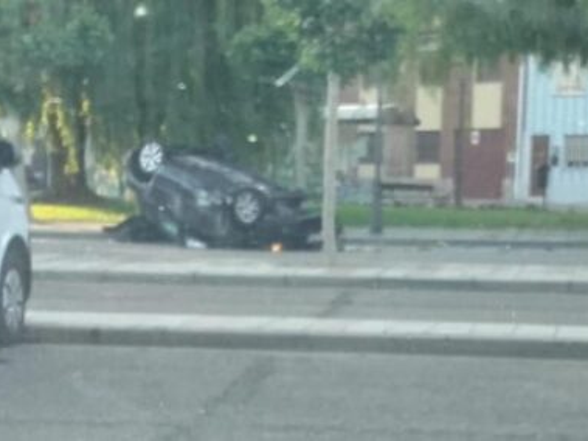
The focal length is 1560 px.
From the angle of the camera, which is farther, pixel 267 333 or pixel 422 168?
pixel 422 168

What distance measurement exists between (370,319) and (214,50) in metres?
18.3

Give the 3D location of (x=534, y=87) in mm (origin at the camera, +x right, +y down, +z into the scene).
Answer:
(8198, -4527, 53500)

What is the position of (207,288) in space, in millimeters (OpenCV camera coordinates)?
(-897, 698, 16054)

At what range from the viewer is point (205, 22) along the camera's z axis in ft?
100.0

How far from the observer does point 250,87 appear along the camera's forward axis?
30.7 metres

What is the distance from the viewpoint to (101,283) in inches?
642

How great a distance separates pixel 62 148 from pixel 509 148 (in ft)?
77.1

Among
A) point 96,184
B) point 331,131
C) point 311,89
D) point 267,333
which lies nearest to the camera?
point 267,333

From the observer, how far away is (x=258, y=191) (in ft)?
74.7

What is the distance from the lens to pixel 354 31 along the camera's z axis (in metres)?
18.0

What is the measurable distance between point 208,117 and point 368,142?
25.3 metres

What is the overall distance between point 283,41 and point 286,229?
4511 mm

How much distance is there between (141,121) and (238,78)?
2376 mm

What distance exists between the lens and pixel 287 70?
26.8 metres

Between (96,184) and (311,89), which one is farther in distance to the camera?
(96,184)

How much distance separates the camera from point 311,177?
1318 inches

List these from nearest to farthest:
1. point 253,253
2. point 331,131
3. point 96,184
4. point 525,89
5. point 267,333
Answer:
1. point 267,333
2. point 331,131
3. point 253,253
4. point 96,184
5. point 525,89

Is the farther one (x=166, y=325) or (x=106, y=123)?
(x=106, y=123)

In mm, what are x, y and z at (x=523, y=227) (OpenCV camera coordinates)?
(4361, 133, 29795)

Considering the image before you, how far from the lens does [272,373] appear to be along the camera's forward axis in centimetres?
982

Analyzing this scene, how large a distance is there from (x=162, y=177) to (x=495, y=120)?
32656mm

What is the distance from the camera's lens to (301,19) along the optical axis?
717 inches
